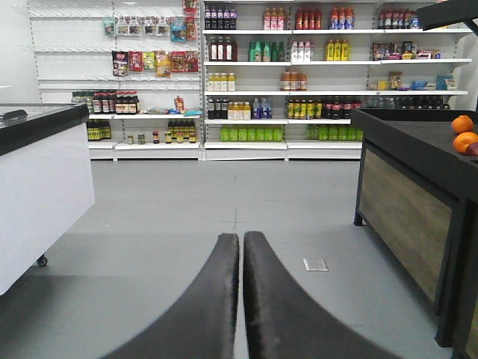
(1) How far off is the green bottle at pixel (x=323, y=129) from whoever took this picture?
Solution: 158.9 in
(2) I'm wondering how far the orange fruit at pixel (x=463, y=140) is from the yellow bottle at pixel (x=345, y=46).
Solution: 110.4 in
